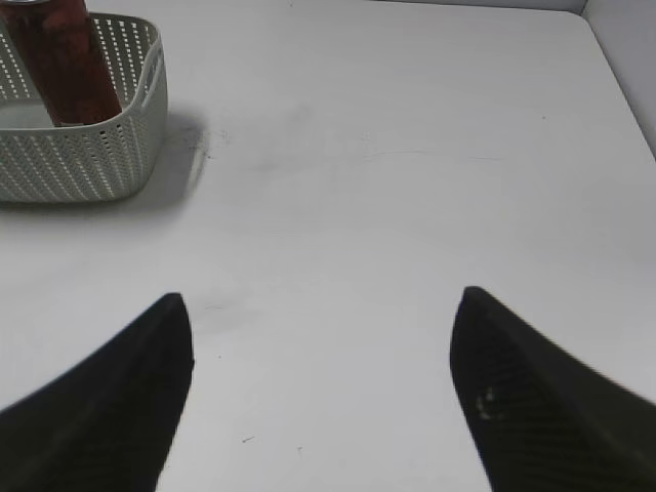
<question>How far from the basket seen at [92, 155] is the can seen at [66, 62]?</question>
<answer>2.7 inches</answer>
<question>How much is the distance from pixel [535, 72] to pixel [167, 230]?</question>
<answer>16.1 inches</answer>
<question>Please tell me the depth of pixel [582, 135] as seen from the camera.</question>
<answer>18.6 inches</answer>
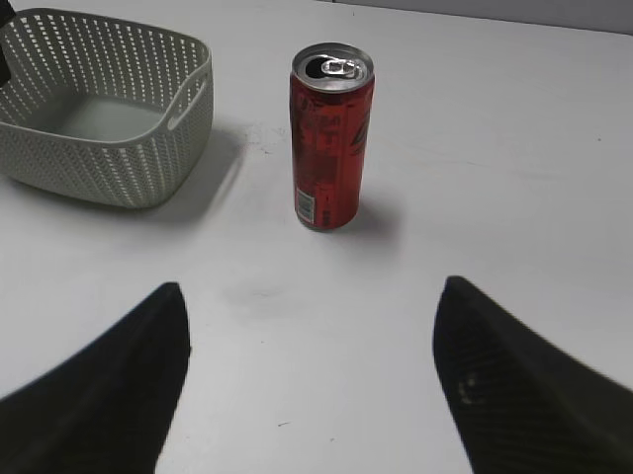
<question>How far from the basket seen at [104, 110] is the cola can seen at [331, 136]?</question>
<answer>11.3 inches</answer>
<question>How much is the distance from pixel [569, 336] to pixel [456, 245]?</question>
<answer>3.9 inches</answer>
<question>Please tell me the depth of the cola can seen at [331, 136] as seen from the camera.</question>
<answer>12.4 inches</answer>
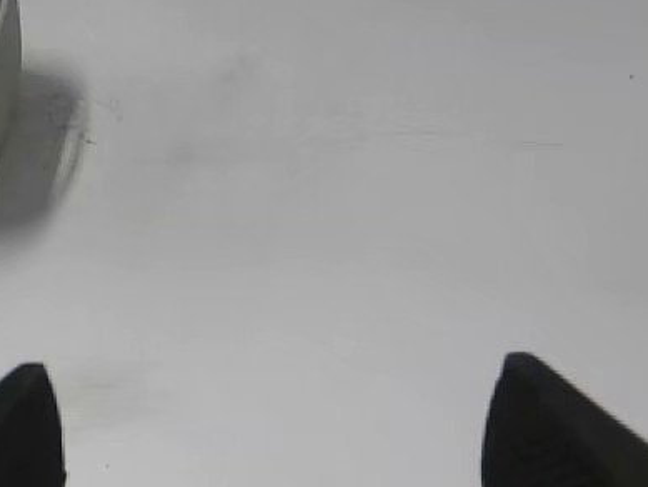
<question>How far from pixel [92, 454] is pixel [333, 256]?</question>
<answer>5.8 inches</answer>
<question>How much is the distance from pixel [159, 29] to pixel [229, 105]?</question>
<answer>3.3 inches</answer>
<question>Please tell me the depth of pixel [159, 29] as seen from the camera.</question>
<answer>20.1 inches</answer>
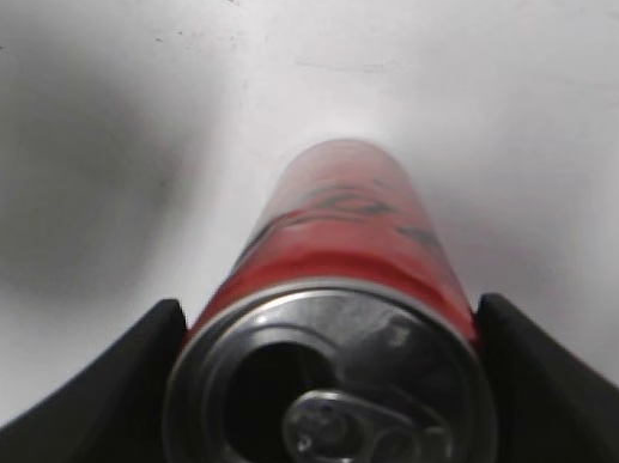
<question>How far from the can seen at [335, 224] is pixel [295, 376]?</question>
<answer>1.3 inches</answer>
<question>How much is the distance from pixel [99, 163] to pixel [163, 308]?</question>
<answer>5.3 inches</answer>
<question>Please tell me the depth of pixel [99, 163] as seen from the camera.</question>
<answer>9.1 inches</answer>
